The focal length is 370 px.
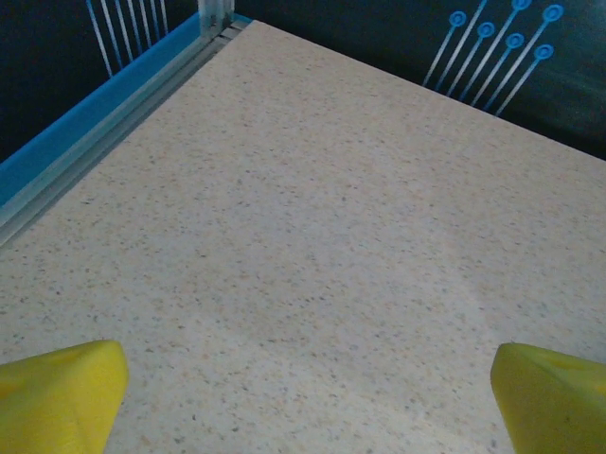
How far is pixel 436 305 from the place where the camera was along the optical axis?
320mm

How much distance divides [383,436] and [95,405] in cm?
22.9

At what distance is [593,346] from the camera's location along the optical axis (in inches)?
12.80

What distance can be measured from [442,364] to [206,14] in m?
0.54

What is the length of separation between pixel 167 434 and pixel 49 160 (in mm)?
293

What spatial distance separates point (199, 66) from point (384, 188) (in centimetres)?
27.8

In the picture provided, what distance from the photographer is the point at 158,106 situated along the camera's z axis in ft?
1.32

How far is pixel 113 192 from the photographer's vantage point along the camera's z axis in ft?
1.07

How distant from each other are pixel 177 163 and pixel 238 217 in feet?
0.28

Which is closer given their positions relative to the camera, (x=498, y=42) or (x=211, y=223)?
(x=211, y=223)

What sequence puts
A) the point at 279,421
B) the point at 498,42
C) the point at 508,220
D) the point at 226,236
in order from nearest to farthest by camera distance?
the point at 279,421 < the point at 226,236 < the point at 508,220 < the point at 498,42

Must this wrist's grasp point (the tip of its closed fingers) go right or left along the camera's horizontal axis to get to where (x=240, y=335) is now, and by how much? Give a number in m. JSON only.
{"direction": "left", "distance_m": 0.049}

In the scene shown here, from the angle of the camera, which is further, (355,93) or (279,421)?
(355,93)

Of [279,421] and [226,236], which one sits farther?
[226,236]

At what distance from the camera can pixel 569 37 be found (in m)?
0.42

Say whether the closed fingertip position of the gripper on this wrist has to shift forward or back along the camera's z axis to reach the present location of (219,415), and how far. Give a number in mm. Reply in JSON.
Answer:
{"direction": "forward", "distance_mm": 152}

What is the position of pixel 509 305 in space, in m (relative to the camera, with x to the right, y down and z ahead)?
(0.189, 0.072, 0.334)

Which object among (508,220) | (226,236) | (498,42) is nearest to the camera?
(226,236)

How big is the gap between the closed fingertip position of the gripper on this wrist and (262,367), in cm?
18.9

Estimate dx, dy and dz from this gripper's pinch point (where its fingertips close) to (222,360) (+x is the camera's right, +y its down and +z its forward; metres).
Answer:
(-0.059, 0.062, 0.171)

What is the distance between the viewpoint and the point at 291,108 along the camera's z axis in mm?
432

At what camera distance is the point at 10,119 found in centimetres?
32.6

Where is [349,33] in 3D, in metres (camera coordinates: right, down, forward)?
(0.065, -0.269, 0.511)

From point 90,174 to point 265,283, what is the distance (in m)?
0.19

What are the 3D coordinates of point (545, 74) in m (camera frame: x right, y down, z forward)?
(0.305, -0.191, 0.458)

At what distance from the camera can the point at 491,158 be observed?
0.45 meters

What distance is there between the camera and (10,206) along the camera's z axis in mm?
302
